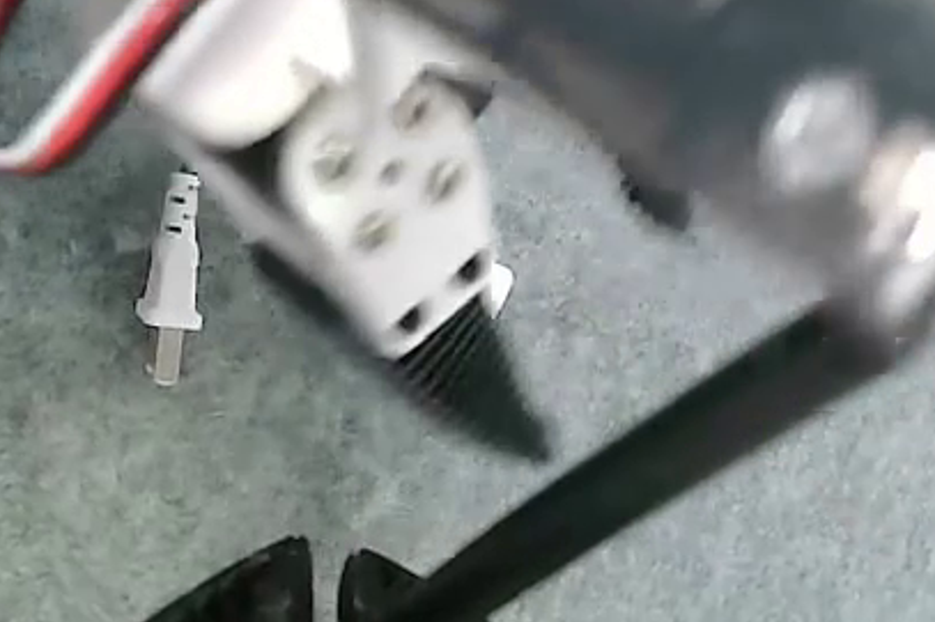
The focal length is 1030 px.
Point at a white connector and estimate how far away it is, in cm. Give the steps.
Location: (168, 301)
Endpoints: (166, 194), (170, 384)
Size in pixels = √((170 - 166)² + (384 - 194)²) = 190 px
Physical size ≈ 4.9 cm
Depth = focal length · physical size / size in pixels = 1030 · 4.9 / 190 = 26.6 cm
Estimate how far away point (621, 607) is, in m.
0.374
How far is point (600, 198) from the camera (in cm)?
33.6
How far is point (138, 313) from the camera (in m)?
0.269
